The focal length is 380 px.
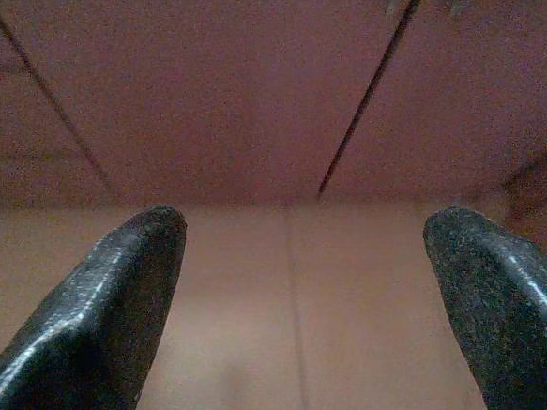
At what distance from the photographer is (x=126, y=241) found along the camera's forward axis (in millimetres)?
73

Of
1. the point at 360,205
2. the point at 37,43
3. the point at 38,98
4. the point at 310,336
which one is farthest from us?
the point at 360,205

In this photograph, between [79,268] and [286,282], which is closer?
[79,268]

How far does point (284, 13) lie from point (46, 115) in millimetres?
313

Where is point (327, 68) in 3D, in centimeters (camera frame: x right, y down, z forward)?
(6.1, -15.3, 41.9)

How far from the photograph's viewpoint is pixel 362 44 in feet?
1.278

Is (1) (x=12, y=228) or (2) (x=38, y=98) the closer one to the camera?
(2) (x=38, y=98)

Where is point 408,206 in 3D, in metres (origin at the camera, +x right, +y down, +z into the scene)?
(0.305, 0.004, 0.852)

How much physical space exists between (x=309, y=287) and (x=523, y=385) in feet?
2.396

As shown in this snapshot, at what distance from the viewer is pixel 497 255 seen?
70 mm

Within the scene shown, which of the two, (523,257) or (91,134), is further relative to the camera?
(91,134)

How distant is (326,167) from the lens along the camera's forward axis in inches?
25.84

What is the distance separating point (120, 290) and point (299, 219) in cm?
78.1

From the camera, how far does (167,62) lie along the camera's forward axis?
384 millimetres

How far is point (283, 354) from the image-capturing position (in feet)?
2.397

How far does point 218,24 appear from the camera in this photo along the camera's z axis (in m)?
0.350

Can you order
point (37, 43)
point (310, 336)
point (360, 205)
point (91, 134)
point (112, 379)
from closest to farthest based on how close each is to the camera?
1. point (112, 379)
2. point (37, 43)
3. point (91, 134)
4. point (310, 336)
5. point (360, 205)

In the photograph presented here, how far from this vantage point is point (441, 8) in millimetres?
359

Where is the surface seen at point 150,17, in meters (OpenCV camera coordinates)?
(-0.110, -0.168, 0.333)

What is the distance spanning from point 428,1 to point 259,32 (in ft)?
0.531

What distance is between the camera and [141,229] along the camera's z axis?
0.256ft

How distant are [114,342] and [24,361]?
0.013 meters

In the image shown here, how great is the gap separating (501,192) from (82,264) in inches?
35.45
